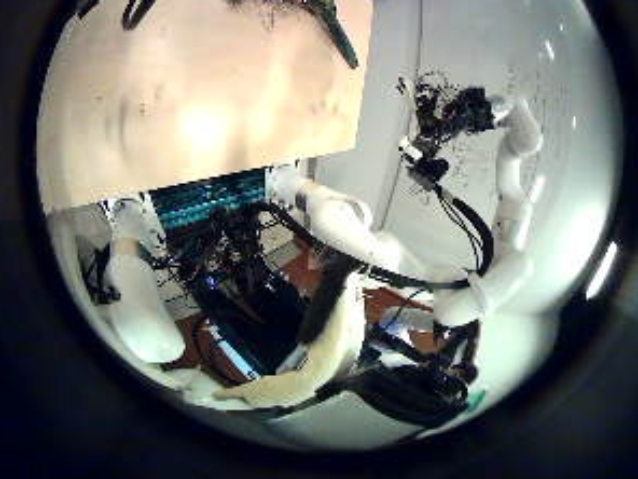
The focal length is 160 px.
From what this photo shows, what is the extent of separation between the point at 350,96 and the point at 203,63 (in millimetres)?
546

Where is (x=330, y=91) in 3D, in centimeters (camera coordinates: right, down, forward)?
(3.3, -47.0, 38.1)

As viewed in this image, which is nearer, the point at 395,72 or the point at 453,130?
the point at 453,130

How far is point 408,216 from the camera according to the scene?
111.9 cm

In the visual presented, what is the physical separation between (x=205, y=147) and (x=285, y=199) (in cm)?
27.2

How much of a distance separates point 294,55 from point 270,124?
203mm

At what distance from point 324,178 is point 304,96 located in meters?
1.13

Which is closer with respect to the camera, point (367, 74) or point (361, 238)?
point (361, 238)

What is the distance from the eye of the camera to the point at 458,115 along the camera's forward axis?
162 mm

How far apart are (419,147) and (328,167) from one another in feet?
3.95

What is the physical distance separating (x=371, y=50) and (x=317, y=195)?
1191 mm

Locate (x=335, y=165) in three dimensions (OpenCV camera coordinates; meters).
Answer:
(0.137, -0.619, 1.299)

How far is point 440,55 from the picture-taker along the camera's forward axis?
35.4 cm

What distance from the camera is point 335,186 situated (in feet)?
4.67

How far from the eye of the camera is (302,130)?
1.360 feet

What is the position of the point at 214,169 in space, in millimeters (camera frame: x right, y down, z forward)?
(-240, -130, 313)

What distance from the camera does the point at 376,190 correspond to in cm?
119.5

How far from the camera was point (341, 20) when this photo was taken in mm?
186

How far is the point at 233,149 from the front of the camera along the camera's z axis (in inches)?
12.35

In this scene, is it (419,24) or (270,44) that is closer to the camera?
(270,44)

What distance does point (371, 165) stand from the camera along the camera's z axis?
3.602 ft
